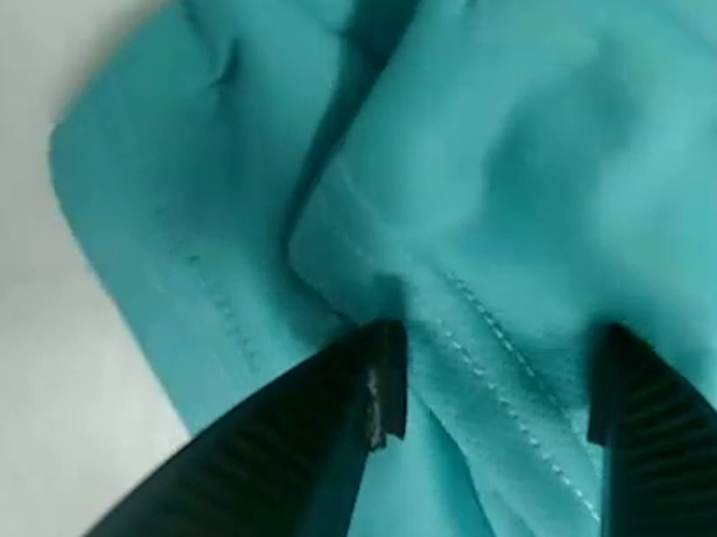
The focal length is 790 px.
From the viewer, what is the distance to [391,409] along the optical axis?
12.7cm

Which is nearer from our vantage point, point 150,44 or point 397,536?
point 150,44

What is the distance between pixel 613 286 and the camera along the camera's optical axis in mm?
121

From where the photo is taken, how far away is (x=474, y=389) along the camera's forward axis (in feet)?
0.42

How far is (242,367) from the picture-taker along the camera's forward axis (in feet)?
0.43

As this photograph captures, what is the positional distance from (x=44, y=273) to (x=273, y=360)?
3.8 cm

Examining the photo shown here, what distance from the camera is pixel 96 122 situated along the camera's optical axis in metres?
0.12

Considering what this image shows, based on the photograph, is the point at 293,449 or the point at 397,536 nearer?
the point at 293,449

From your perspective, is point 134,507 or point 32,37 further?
point 32,37

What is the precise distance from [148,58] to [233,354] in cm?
4.7

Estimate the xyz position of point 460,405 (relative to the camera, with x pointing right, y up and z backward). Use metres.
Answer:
(0.017, -0.022, -0.129)

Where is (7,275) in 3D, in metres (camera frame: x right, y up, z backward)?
(-0.054, -0.001, -0.132)

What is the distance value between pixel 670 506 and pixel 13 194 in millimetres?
102

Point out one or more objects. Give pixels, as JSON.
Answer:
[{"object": "teal shirt", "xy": [659, 113]}]

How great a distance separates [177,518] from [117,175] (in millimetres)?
54

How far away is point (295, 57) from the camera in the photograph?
0.11m

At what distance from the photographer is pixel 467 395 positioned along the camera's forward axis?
128mm

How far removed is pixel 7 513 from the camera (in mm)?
151
